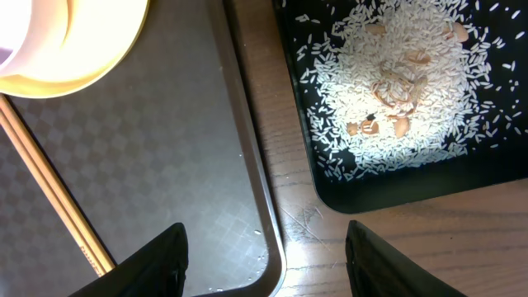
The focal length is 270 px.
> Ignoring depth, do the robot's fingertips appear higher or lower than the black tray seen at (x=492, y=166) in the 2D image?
In the 2D image, the robot's fingertips appear lower than the black tray seen at (x=492, y=166).
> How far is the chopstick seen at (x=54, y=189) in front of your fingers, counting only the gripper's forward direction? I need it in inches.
Still 4.9 in.
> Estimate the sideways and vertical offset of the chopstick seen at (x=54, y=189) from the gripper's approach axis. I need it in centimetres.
Shift 18.4 cm to the left and 6.0 cm down.
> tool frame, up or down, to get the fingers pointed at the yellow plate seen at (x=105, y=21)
It's up in the gripper's frame.
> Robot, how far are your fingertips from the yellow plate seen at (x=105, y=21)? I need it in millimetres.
210 mm.
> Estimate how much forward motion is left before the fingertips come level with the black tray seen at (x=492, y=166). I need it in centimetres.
Close to 10.8 cm.
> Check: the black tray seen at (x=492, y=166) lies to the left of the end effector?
No.
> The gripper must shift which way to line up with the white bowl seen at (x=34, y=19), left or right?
Hmm, left.
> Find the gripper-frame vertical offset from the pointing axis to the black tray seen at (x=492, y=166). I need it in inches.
Move 1.0 in down.
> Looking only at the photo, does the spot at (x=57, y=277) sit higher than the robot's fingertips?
No.
